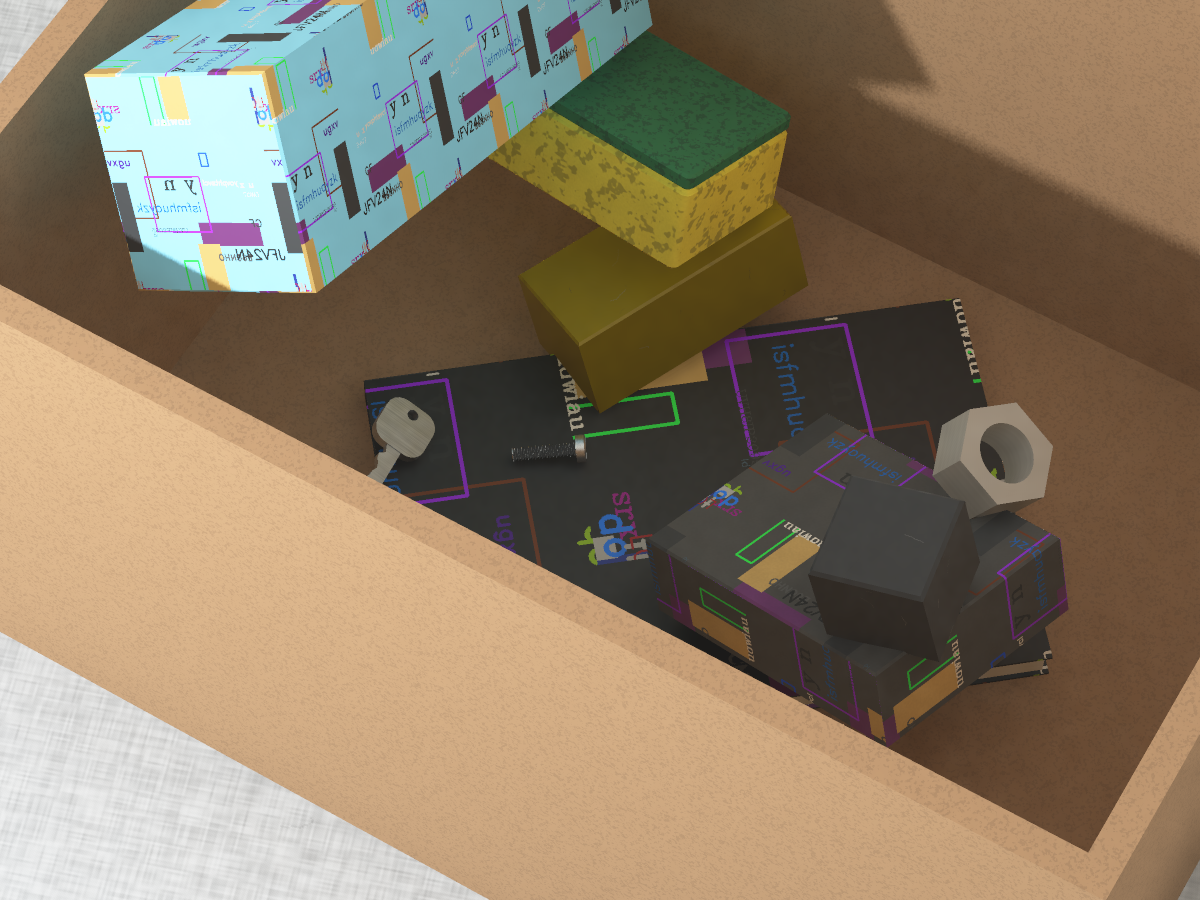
Is the camera more than 2.1 feet away from the surface at (x=83, y=820)?
=> yes
Determine the distance from the surface at (x=83, y=820) to the box @ (x=772, y=607). In feet, please.
=> about 0.8 feet
Estimate, in the real 3D scene, the distance from the surface at (x=260, y=757) to the surface at (x=354, y=448). In feet, please.
=> about 0.4 feet
What's the camera's distance to the key @ (x=399, y=435), in feet?
=> about 4.4 feet
From the camera, how far is the box @ (x=772, y=607), in feet?
=> about 4.1 feet
What is the distance between the camera and the bolt @ (x=554, y=451), in feet?
=> about 4.4 feet
